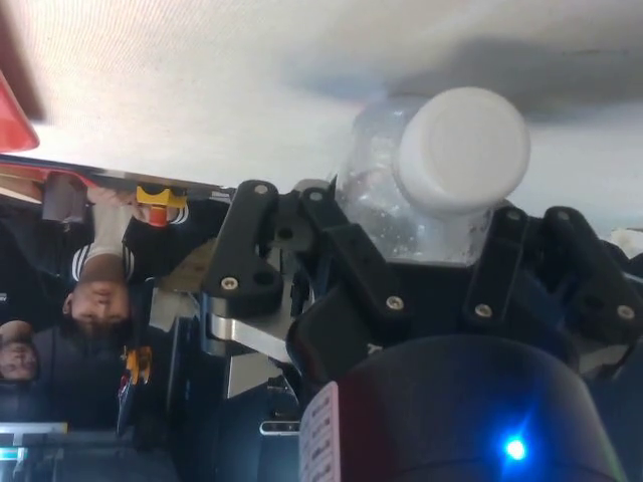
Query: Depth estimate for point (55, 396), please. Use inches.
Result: 165.5 in
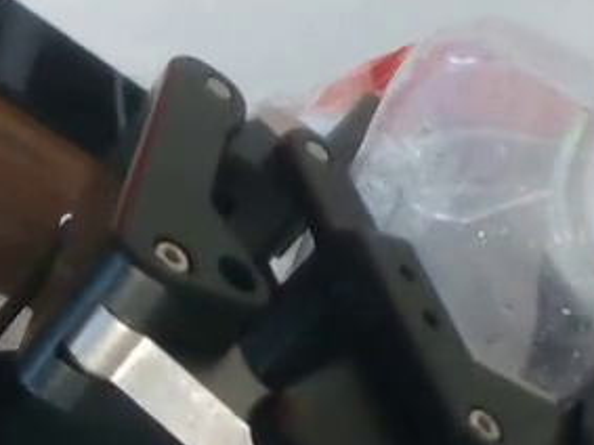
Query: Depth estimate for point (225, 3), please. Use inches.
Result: 29.0 in
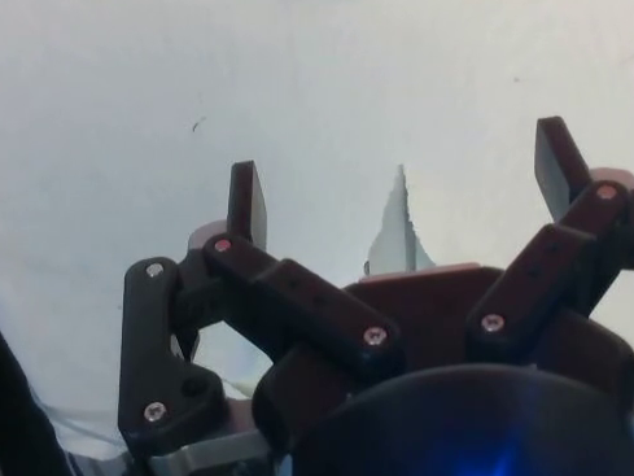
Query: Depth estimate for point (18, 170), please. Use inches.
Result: 23.7 in
